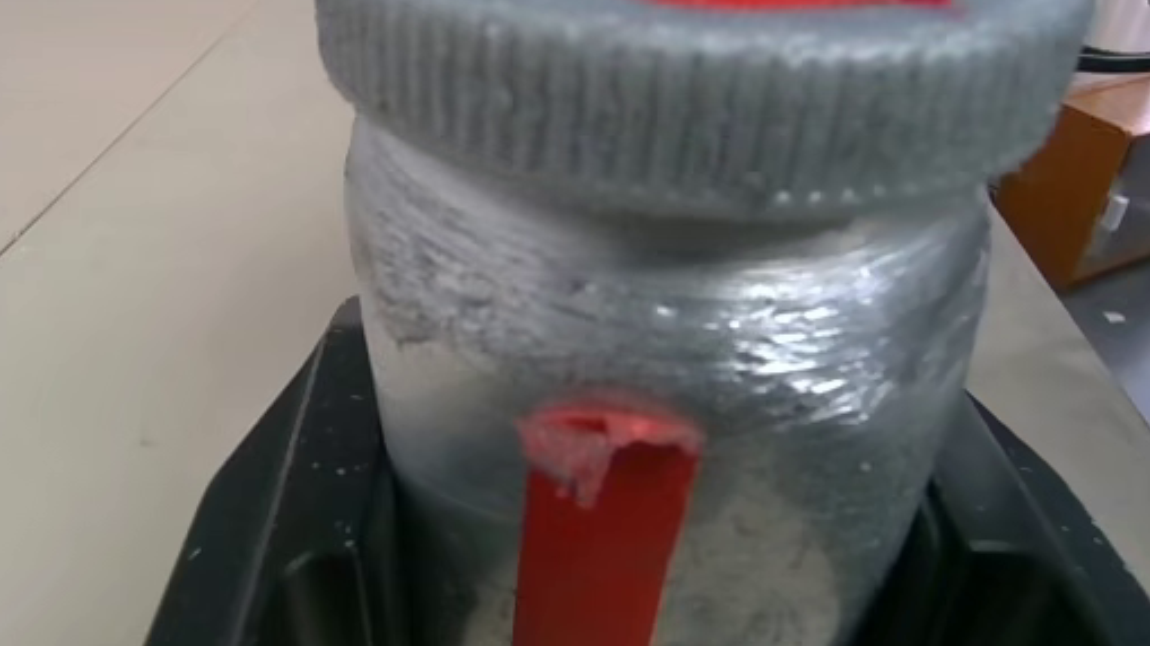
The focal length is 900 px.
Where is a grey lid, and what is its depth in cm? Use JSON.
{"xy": [800, 109], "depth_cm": 4.8}
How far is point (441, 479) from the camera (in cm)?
6.0
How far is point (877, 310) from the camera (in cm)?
5.4
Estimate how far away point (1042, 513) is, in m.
0.06
